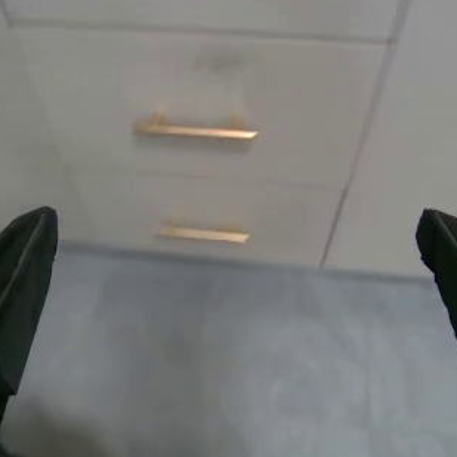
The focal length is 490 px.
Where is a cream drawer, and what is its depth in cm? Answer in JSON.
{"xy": [145, 209], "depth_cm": 78.8}
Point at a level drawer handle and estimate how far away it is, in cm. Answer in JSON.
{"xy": [153, 124], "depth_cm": 62.4}
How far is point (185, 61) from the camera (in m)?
0.546
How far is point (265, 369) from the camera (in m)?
0.829
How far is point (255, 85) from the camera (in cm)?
56.2
